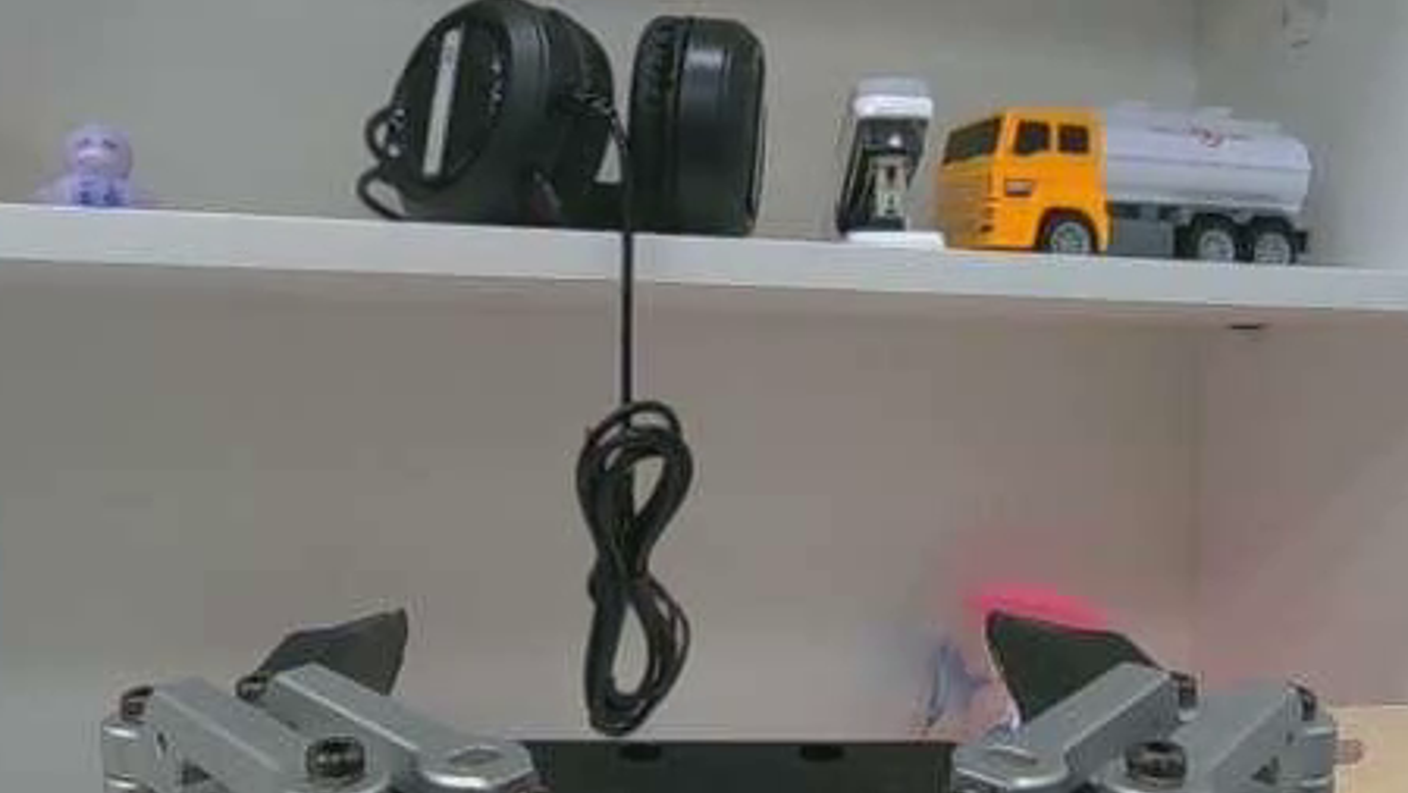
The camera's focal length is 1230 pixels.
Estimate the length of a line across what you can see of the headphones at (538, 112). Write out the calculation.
True size ≈ 15.5 cm
Edge pixels: (388, 104), (763, 124)
Size in the image = √((763 − 388)² + (124 − 104)²) = 376 px
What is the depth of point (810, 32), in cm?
73.0
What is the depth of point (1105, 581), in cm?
78.4
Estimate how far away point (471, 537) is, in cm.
67.3
